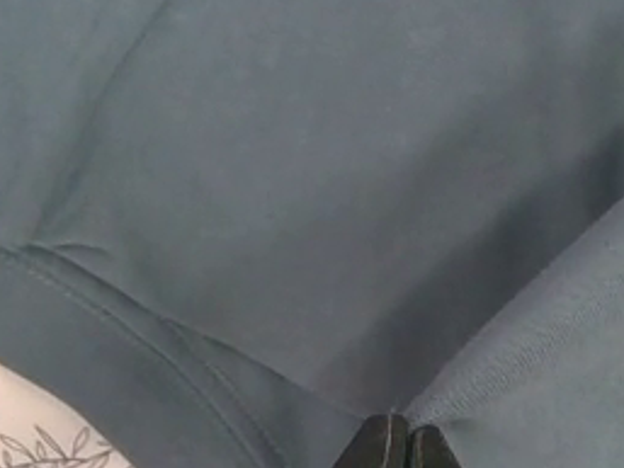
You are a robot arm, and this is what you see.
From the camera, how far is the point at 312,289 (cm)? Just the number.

21.1

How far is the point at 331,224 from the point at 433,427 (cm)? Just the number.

8.1

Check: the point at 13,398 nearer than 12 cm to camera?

No

